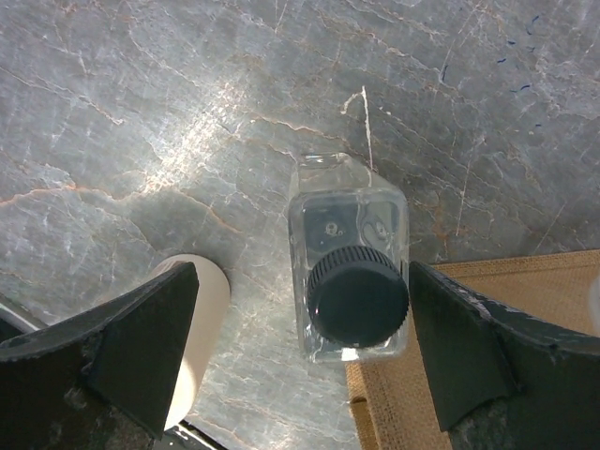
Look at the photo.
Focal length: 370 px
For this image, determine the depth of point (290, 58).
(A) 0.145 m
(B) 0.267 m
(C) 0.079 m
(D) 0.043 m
B
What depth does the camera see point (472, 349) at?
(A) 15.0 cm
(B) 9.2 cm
B
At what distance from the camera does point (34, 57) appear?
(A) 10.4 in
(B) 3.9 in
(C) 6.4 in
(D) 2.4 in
A
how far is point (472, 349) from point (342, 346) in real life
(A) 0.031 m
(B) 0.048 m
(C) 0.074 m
B
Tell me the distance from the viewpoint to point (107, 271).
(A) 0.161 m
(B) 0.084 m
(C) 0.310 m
C
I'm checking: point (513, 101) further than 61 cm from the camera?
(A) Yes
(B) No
B
